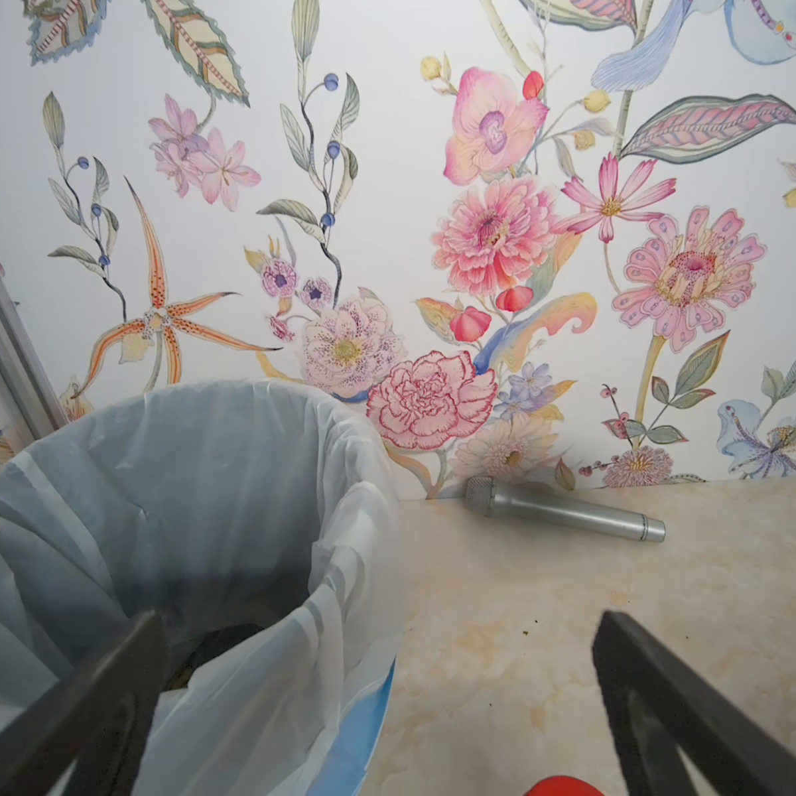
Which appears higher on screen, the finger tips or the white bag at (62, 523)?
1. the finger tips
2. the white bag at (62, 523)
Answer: 2
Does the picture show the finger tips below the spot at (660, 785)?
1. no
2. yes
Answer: 1
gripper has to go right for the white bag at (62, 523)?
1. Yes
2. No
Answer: 2
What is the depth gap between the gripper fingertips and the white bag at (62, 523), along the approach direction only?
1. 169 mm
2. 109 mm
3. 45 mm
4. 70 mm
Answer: 1
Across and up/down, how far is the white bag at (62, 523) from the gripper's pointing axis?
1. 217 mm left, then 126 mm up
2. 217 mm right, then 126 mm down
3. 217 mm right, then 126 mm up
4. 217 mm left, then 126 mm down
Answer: 4
